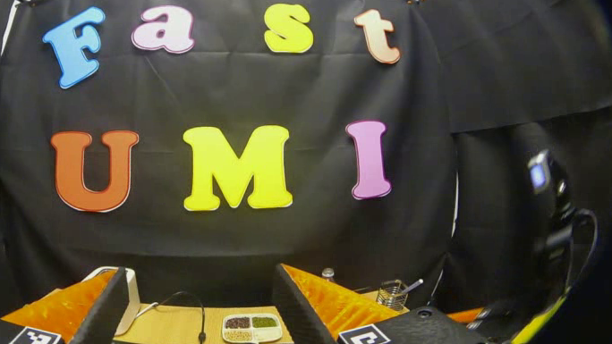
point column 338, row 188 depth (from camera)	0.958 metres
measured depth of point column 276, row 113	0.907 metres
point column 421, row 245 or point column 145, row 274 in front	point column 145, row 274
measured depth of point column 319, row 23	0.961 metres
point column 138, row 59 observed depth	0.750 metres
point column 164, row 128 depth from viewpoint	0.786 metres
